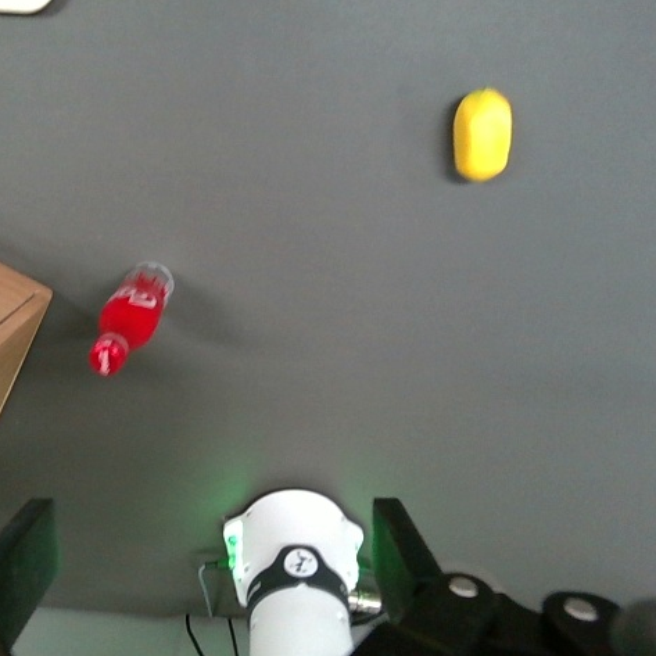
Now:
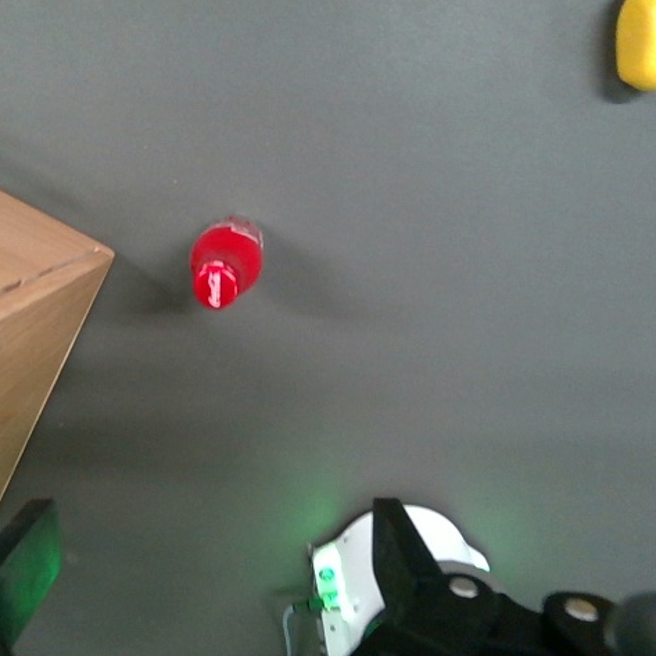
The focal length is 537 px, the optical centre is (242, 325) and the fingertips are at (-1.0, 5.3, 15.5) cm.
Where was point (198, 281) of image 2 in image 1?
[93, 354]
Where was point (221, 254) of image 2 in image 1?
[116, 327]
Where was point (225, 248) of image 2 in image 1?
[118, 323]
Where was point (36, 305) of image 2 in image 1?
out of view
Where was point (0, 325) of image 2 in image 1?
out of view
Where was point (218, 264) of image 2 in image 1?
[107, 343]
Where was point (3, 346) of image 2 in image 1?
out of view
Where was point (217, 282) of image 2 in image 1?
[105, 358]
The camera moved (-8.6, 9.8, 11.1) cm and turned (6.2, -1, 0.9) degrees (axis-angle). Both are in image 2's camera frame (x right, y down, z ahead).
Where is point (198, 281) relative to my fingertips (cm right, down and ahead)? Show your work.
Match in image 1: (93, 354)
Lens distortion: small
With the camera's turn undone = (93, 354) rotated by (-6.2, 1, -0.9) degrees = (102, 415)
Shift in y = 415 - 281 = 134 px
Pixels from centre = 415 - 325 = 90 px
Depth = (focal length × move down - pixels from centre × move ahead) / shift = (537 × 9.8 - 90 × 11.1) / 134 = (5262.6 - 999) / 134 = 4263.6 / 134 = 31.8 cm
Right of the camera = (x - centre x) × depth / focal length = (198 - 242) × 31.8 / 537 = -2.6 cm
Down from the camera = (y - centre y) × depth / focal length = (281 - 325) × 31.8 / 537 = -2.6 cm
Offset = (right, down, depth) - fingertips = (-2.6, -2.6, 31.8) - (-1.0, 5.3, 15.5) = (-1.6, -7.9, 16.3) cm
Between the fingers? no
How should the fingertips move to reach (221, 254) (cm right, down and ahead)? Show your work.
Match in image 1: (116, 327)
Lens distortion: small
With the camera's turn undone = (116, 327) rotated by (-6.2, 1, -0.9) degrees = (126, 387)
Shift in y = 387 - 254 = 133 px
Pixels from centre = 387 - 325 = 62 px
Depth = (focal length × move down - pixels from centre × move ahead) / shift = (537 × 9.8 - 62 × 11.1) / 133 = (5262.6 - 688.2) / 133 = 4574.4 / 133 = 34.4 cm
Right of the camera = (x - centre x) × depth / focal length = (221 - 242) × 34.4 / 537 = -1.3 cm
Down from the camera = (y - centre y) × depth / focal length = (254 - 325) × 34.4 / 537 = -4.5 cm
Offset = (right, down, depth) - fingertips = (-1.3, -4.5, 34.4) - (-1.0, 5.3, 15.5) = (-0.3, -9.8, 18.9) cm
Between the fingers? no
